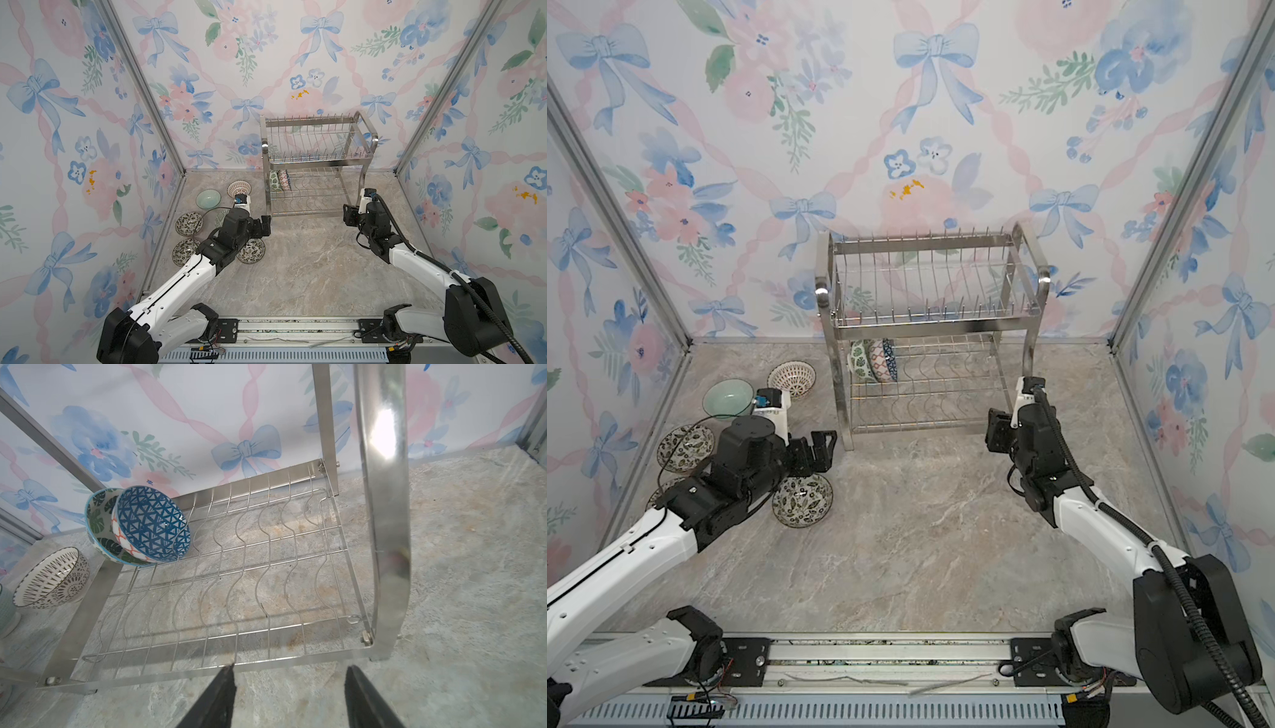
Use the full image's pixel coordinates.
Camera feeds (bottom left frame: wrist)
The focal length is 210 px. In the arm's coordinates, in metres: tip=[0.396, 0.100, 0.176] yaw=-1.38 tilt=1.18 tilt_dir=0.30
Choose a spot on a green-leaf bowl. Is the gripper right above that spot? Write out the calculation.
Green-leaf bowl: pixel (99, 519)
Where the gripper would land: (325, 715)
Gap right in the picture ≈ -0.277 m
Gap up in the picture ≈ 0.207 m
Picture right, in the arm's axes = (cos(yaw), sin(yaw)) = (cos(-1.38), sin(-1.38)) = (0.190, -0.982)
Picture up, in the arm's axes = (-sin(yaw), cos(yaw)) = (0.982, 0.190)
Move = gap right × picture right + gap up × picture up = -0.277 × (0.190, -0.982) + 0.207 × (0.982, 0.190) = (0.151, 0.311) m
Goal = tip + move = (0.396, 0.100) + (0.151, 0.311) = (0.547, 0.411) m
Length of the move = √(0.151² + 0.311²) = 0.346 m
Lined up (within 0.02 m)? 0.346 ≥ 0.02, so no
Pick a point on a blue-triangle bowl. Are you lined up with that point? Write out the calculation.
Blue-triangle bowl: pixel (150, 522)
Where the gripper would land: (325, 715)
Gap right in the picture ≈ -0.261 m
Gap up in the picture ≈ 0.253 m
Picture right, in the arm's axes = (cos(yaw), sin(yaw)) = (cos(-1.38), sin(-1.38)) = (0.190, -0.982)
Picture up, in the arm's axes = (-sin(yaw), cos(yaw)) = (0.982, 0.190)
Move = gap right × picture right + gap up × picture up = -0.261 × (0.190, -0.982) + 0.253 × (0.982, 0.190) = (0.199, 0.304) m
Goal = tip + move = (0.396, 0.100) + (0.199, 0.304) = (0.595, 0.404) m
Length of the move = √(0.199² + 0.304²) = 0.363 m
Lined up (within 0.02 m)? 0.363 ≥ 0.02, so no
